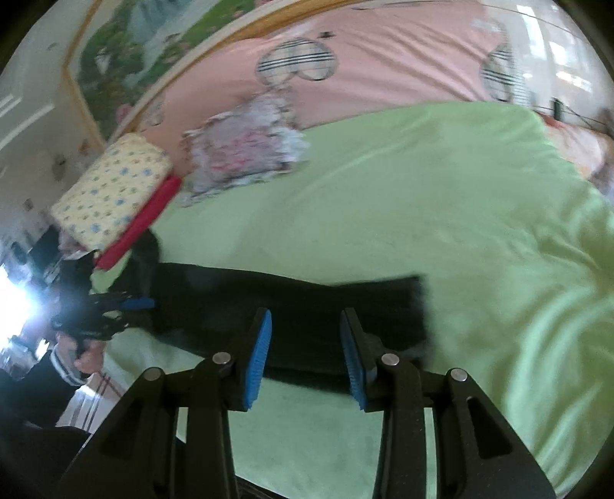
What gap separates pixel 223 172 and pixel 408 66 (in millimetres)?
583

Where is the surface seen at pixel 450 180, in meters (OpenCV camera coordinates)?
(0.215, -0.107, 0.289)

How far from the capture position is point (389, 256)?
0.245 metres

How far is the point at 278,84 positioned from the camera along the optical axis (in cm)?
52.1

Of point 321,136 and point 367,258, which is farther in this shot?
point 321,136

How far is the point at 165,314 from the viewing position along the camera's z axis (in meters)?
0.320

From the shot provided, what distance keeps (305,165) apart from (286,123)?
153mm

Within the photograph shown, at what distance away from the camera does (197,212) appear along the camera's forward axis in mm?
615

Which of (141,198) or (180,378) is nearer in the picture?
(180,378)

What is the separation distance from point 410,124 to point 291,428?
58.1 centimetres

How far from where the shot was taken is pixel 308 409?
15.4 centimetres

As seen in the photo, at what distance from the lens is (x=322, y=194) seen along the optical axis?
1.327 ft

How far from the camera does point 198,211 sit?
61.5 centimetres

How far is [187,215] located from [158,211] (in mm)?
248

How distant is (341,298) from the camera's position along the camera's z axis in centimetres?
21.0

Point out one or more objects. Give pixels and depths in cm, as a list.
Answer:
- floral folded cloth (245, 146): 57.1 cm
- yellow dotted pillow (111, 192): 64.7 cm
- pink bedspread (383, 65): 43.4 cm

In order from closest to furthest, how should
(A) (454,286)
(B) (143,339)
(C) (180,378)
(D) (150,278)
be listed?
(C) (180,378), (A) (454,286), (B) (143,339), (D) (150,278)

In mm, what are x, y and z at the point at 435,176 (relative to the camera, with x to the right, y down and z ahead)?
(201, -119, 310)
